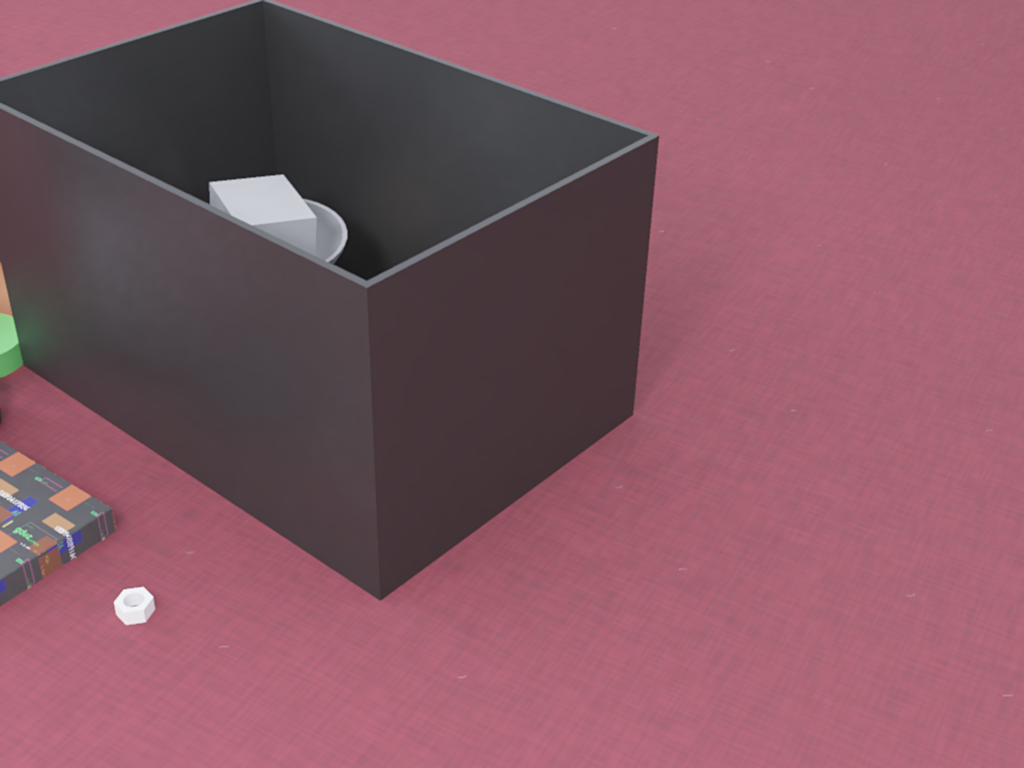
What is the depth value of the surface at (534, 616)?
0.80 meters.
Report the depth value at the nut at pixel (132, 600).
0.80 meters.
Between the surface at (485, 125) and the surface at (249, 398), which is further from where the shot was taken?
The surface at (485, 125).
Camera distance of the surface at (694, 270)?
1.15 meters.
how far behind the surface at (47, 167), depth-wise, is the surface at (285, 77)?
0.21 meters.
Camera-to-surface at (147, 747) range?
0.71 meters.
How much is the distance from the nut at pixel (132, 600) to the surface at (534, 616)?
0.24 meters.
